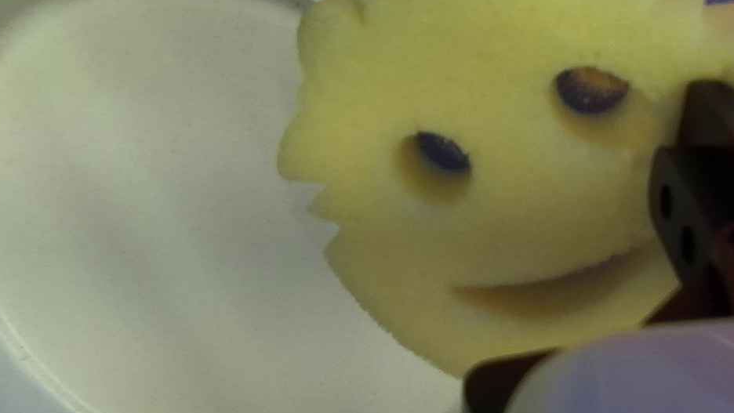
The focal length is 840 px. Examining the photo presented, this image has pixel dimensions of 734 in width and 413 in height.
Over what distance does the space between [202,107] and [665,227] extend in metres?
0.197

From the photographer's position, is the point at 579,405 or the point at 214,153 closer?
the point at 579,405

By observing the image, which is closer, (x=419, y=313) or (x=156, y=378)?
(x=419, y=313)

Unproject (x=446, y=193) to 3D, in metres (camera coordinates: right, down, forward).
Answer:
(0.016, -0.003, 0.171)

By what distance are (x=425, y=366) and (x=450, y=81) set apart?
19.9 centimetres

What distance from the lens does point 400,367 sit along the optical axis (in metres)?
0.337

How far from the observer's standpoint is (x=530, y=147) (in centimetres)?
15.8

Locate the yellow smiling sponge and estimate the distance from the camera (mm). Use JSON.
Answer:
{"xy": [505, 64], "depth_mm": 150}

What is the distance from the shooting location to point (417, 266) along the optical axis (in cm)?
17.8

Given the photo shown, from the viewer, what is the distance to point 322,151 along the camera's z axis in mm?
168

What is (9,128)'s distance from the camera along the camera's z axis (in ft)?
1.066

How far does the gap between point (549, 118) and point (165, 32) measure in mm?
178

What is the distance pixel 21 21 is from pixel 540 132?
21.5 cm

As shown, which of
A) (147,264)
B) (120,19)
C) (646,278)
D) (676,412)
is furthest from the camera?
(147,264)

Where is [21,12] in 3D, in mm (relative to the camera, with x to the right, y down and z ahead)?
(-120, -68, 293)

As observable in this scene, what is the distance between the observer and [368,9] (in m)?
0.151

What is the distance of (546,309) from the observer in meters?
0.176

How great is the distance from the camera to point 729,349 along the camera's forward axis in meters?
0.076
